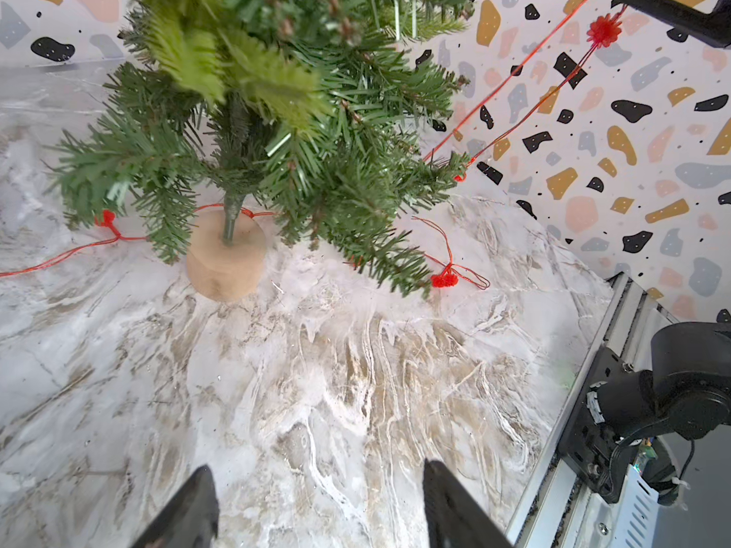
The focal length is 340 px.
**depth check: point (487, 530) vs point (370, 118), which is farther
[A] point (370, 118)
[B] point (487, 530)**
A

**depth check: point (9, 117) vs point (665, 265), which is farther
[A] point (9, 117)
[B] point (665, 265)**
B

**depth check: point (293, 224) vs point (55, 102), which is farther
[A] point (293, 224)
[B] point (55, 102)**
B

